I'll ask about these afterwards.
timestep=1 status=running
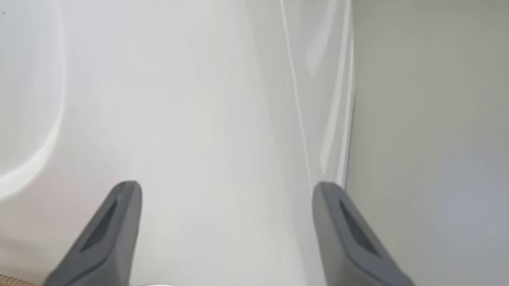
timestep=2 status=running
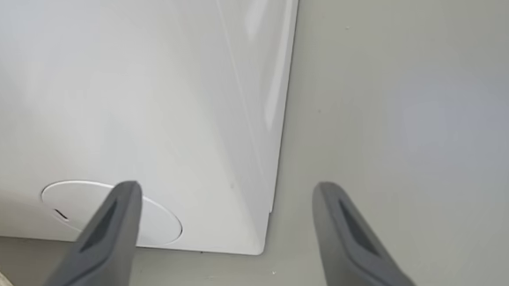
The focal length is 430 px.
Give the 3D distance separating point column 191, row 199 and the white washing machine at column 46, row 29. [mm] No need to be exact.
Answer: about 135 millimeters
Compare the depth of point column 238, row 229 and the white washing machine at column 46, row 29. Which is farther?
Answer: point column 238, row 229
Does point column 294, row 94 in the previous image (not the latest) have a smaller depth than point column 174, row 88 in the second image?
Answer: no
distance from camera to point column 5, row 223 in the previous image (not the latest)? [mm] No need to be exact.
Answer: about 302 millimeters
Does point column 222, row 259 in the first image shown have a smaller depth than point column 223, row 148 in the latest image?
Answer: no
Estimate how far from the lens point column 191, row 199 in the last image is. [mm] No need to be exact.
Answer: about 261 millimeters
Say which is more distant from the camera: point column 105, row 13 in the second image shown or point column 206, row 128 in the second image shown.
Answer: point column 206, row 128 in the second image shown
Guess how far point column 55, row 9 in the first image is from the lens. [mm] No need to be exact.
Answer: about 167 millimeters
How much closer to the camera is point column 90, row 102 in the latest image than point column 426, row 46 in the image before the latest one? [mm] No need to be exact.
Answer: 480 millimeters
